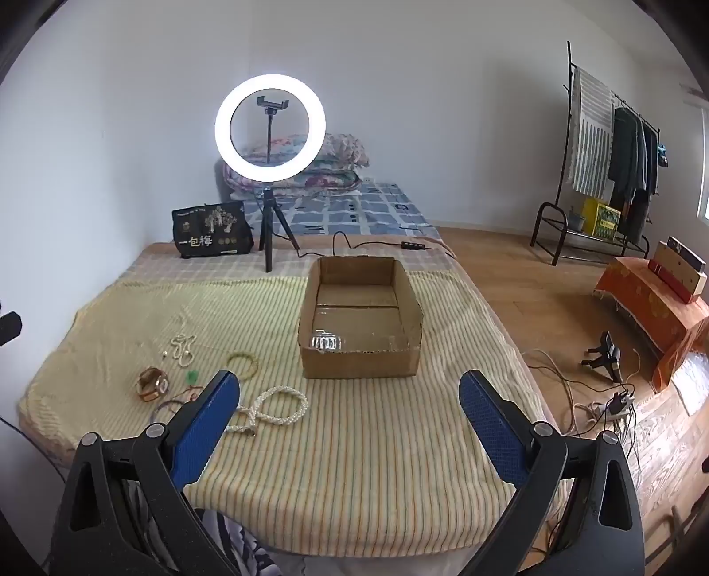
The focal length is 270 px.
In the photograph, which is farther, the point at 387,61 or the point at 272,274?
the point at 387,61

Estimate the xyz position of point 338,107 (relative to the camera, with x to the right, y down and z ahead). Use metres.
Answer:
(-0.066, -1.212, 1.473)

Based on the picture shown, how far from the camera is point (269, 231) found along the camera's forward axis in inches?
24.97

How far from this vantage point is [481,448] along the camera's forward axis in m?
0.271

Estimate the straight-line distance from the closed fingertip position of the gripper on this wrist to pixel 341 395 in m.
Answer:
0.242

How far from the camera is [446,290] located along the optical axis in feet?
1.836

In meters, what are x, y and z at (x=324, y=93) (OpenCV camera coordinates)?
(-0.158, -1.303, 1.418)

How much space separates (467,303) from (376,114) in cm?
154.3

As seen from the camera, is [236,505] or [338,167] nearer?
[236,505]

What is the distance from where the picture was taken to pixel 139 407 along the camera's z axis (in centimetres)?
29.6

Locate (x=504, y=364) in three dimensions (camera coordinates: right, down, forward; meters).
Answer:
(0.254, 0.114, 0.385)

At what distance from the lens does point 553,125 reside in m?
1.359

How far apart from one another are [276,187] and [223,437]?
49.52 inches

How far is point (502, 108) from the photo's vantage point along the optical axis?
137.3cm

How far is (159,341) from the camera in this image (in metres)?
0.412

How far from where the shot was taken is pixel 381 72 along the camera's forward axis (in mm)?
1323

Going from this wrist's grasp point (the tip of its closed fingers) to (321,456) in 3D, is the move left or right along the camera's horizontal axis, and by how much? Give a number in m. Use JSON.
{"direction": "left", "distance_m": 0.032}

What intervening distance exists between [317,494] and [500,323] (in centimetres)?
46.4

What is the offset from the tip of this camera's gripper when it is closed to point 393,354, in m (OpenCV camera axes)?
(0.056, 0.039, 0.207)

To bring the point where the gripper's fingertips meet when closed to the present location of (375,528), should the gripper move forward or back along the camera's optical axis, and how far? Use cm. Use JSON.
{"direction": "forward", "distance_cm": 6.9}

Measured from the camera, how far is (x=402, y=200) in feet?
4.336

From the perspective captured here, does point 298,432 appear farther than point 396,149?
No

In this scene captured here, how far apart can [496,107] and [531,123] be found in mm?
334

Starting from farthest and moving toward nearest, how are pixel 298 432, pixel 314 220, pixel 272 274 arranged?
pixel 314 220 > pixel 272 274 > pixel 298 432

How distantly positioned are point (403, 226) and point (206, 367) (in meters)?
0.807

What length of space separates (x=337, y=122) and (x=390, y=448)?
1.810m

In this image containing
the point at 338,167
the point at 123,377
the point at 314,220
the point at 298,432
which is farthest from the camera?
the point at 338,167
